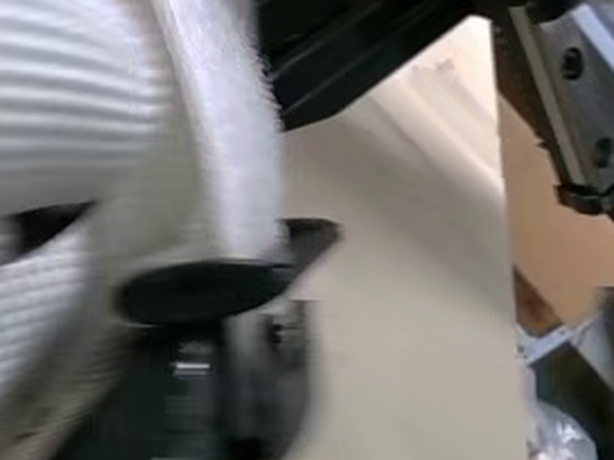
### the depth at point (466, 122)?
About 37.3 cm.

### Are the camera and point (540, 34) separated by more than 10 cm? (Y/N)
Y.

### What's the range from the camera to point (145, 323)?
About 8.2 cm.

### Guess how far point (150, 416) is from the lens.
About 7.2 cm.

